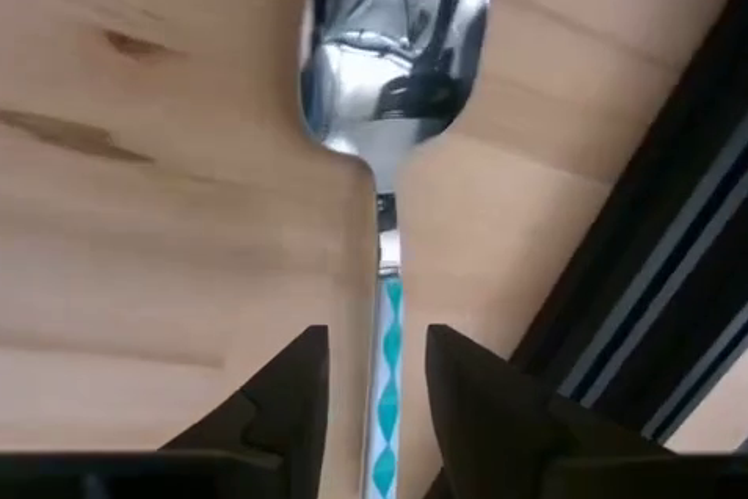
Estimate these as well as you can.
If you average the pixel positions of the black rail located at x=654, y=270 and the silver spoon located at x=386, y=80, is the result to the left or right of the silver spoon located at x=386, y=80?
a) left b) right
b
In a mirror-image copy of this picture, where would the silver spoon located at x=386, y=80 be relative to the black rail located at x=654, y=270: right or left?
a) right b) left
a
